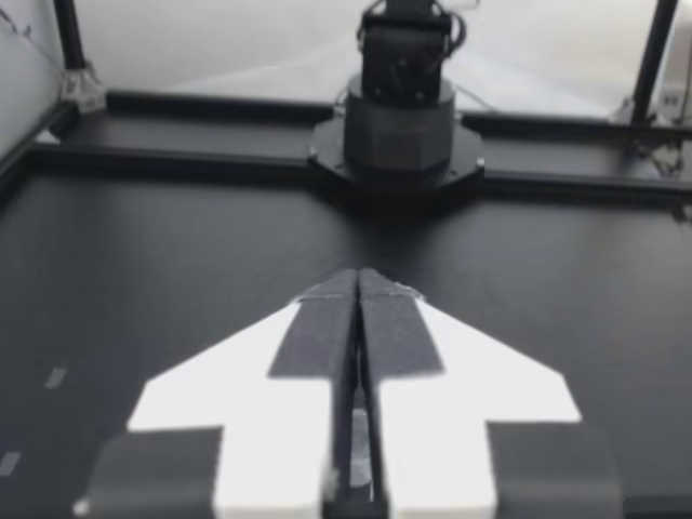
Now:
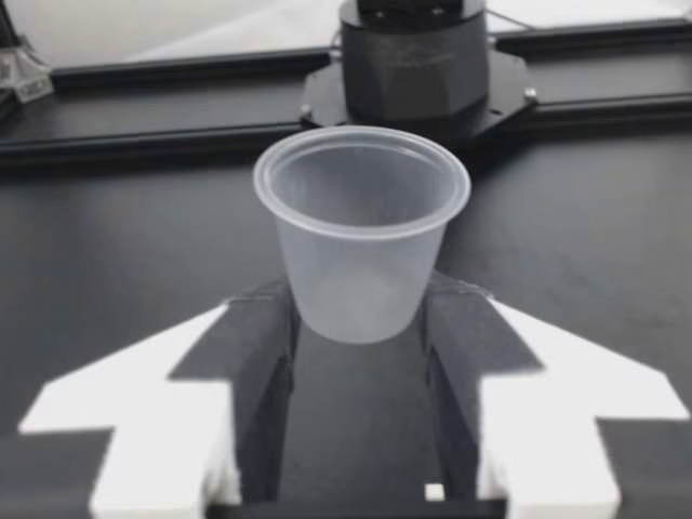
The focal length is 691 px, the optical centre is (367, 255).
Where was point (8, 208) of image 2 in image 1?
[76, 197]
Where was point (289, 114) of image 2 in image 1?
[298, 152]
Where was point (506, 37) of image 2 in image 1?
[470, 114]
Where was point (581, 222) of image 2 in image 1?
[502, 259]
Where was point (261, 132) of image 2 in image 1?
[275, 164]
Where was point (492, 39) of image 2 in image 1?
[459, 115]
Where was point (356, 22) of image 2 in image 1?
[359, 94]
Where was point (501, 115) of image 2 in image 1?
[457, 175]
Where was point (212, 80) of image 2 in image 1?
[237, 116]
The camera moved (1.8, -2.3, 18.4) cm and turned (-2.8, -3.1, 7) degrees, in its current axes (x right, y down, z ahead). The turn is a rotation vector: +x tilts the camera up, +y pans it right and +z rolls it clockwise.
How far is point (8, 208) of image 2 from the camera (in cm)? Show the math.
Same point in image 1: (76, 197)
Lens distortion: small
With the camera's turn undone = (76, 197) rotated by (2.8, 3.1, -7) degrees = (111, 198)
Disparity in x = 111 - 8 = 103 px
Pixels from centre = 111 - 367 = -256 px
Depth = (focal length × move right - pixels from centre × move ahead) / disparity = (691 × 1.8 - (-256) × 18.4) / 103 = (1243.8 - (-4710.4)) / 103 = 5954.2 / 103 = 57.8 cm
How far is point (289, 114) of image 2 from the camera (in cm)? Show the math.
Same point in image 1: (298, 152)
Lens distortion: small
With the camera's turn undone = (298, 152) rotated by (2.8, 3.1, -7) degrees = (321, 125)
Disparity in x = 321 - 289 = 32 px
Pixels from centre = 321 - 367 = -46 px
Depth = (focal length × move right - pixels from centre × move ahead) / disparity = (691 × 1.8 - (-46) × 18.4) / 32 = (1243.8 - (-846.4)) / 32 = 2090.2 / 32 = 65.3 cm
